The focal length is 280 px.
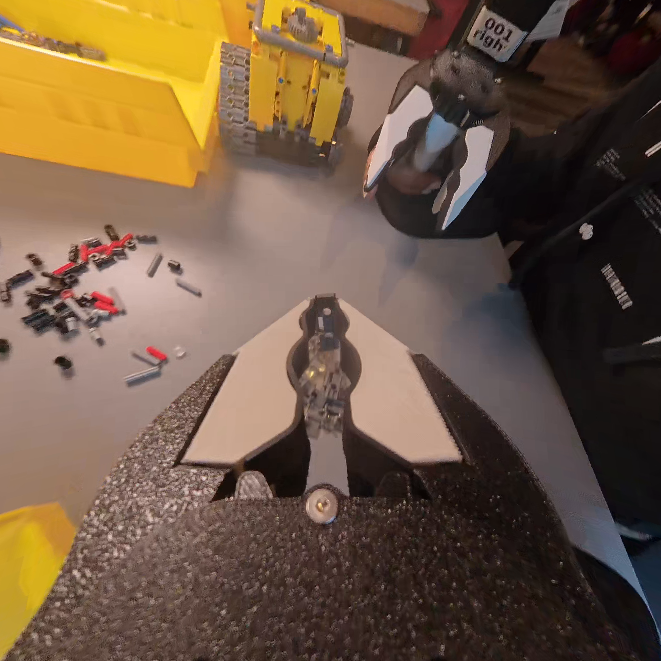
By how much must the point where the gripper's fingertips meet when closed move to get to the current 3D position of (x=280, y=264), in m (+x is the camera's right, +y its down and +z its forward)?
(-0.052, -0.053, 0.131)

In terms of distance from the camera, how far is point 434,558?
0.149 ft

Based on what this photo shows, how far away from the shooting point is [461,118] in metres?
0.244

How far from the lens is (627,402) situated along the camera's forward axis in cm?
24.8

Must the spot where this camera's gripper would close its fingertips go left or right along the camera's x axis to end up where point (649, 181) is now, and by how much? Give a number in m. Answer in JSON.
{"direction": "right", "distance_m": 0.285}

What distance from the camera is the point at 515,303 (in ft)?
1.127

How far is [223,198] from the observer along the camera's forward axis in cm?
29.9

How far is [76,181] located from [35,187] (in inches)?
1.24

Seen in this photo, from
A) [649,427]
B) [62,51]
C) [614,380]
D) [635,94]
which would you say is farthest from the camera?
[62,51]

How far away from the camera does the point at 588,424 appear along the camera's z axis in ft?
0.915

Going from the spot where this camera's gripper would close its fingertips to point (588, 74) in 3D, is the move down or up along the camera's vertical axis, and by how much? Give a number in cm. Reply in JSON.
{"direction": "up", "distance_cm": 284.9}

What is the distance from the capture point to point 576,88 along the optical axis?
2.852 metres

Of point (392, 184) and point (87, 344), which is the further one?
point (392, 184)

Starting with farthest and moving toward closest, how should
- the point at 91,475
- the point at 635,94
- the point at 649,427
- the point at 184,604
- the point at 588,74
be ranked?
the point at 588,74 > the point at 635,94 > the point at 649,427 > the point at 91,475 > the point at 184,604

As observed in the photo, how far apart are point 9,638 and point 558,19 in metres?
3.557

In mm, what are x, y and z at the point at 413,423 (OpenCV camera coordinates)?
(22, 24, 73)

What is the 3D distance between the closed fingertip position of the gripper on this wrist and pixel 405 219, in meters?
0.235

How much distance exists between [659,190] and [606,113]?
0.154 meters

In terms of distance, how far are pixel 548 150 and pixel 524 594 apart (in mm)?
499

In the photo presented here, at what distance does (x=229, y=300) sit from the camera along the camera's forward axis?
25.5 centimetres

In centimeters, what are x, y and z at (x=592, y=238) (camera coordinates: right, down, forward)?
(27.1, -9.6, 28.7)

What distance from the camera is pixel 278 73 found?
0.844 feet

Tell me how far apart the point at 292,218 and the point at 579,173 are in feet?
1.140

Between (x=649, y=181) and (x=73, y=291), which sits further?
(x=649, y=181)

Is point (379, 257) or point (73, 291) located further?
point (379, 257)

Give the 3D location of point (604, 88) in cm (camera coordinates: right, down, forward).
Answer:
(298.3, -262.7, 301.7)

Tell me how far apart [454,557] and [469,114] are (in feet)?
1.018
